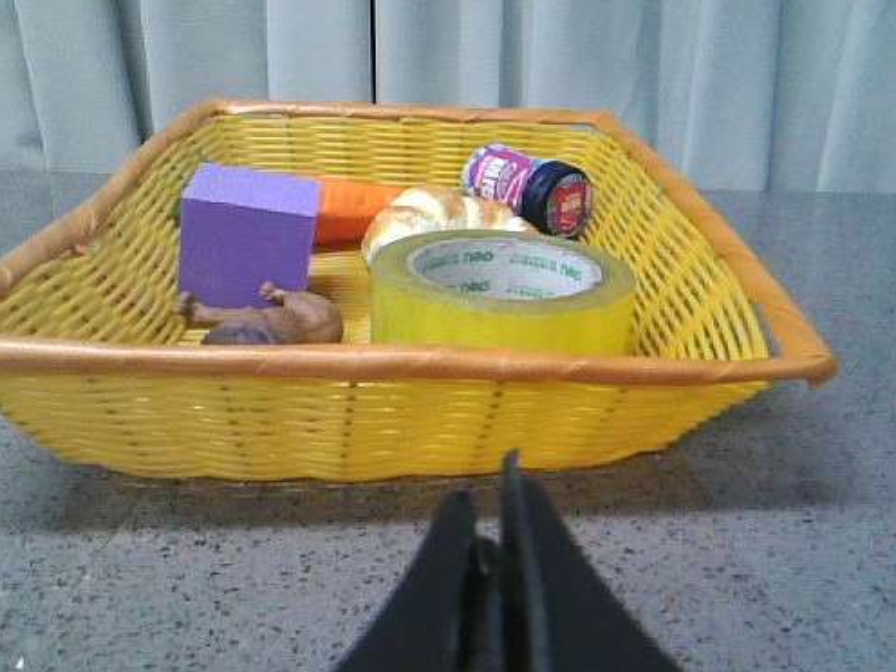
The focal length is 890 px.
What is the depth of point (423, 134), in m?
0.61
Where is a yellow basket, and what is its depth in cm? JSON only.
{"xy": [378, 362], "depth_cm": 26.8}
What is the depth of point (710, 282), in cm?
36.9
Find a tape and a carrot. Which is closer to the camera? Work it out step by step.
Tape: pixel (503, 320), depth ~ 32.1 cm
Carrot: pixel (362, 206), depth ~ 52.7 cm
Comparison: 32.1 < 52.7
Closer to the camera: tape
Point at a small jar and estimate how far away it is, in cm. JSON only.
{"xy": [533, 190], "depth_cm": 53.4}
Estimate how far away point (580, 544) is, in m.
0.29
